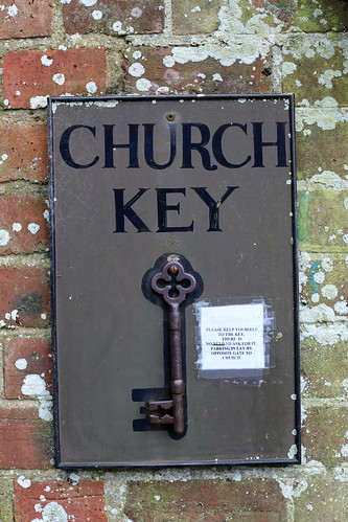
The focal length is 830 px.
1. From the camera, how far is the key bow (cm)?
approximately 103.6 cm
2. the depth at the rusty metal key @ (172, 298) (cm)?
approximately 103.0 cm
3. How far does the key bow @ (175, 281) sit from the weathered brick @ (191, 74) (cm)?
approximately 26.4 cm
4. Next, the distance between the white paper notice @ (232, 337) and the metal frame @ (54, 308). Measure in cm.
approximately 22.5 cm
5. The metal frame is less than 56 cm from camera, true?
no
